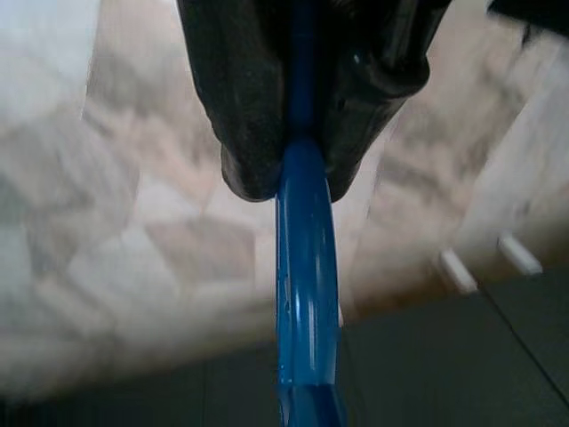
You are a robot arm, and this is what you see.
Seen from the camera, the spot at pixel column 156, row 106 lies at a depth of 72 cm.
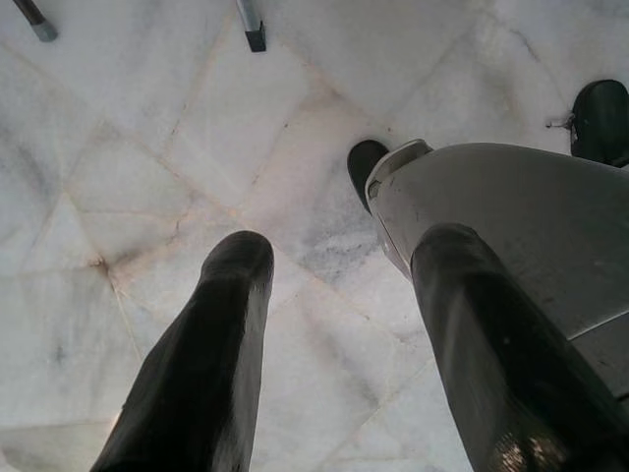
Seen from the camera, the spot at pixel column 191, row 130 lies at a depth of 57 cm.
